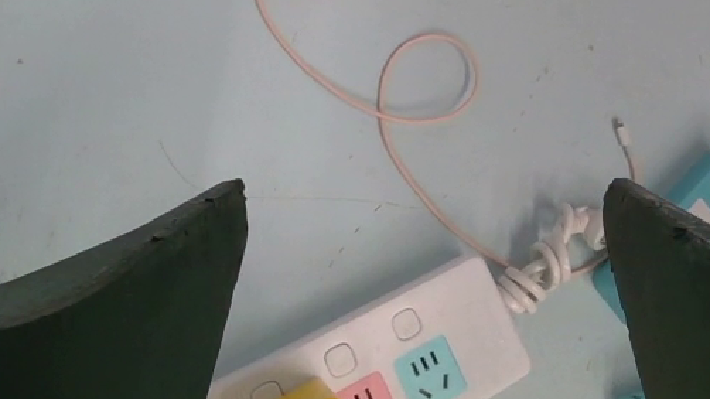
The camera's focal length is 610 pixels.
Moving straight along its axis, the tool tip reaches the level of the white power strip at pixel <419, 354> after 4 cm.
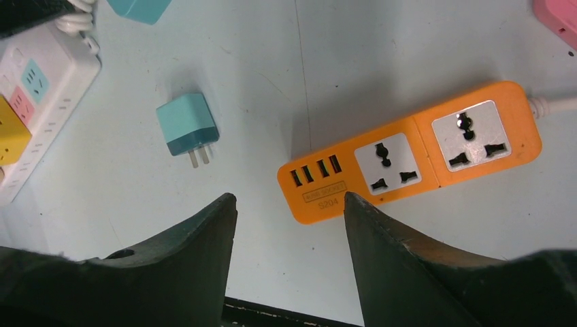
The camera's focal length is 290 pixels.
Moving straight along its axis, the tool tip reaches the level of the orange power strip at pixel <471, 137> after 4 cm.
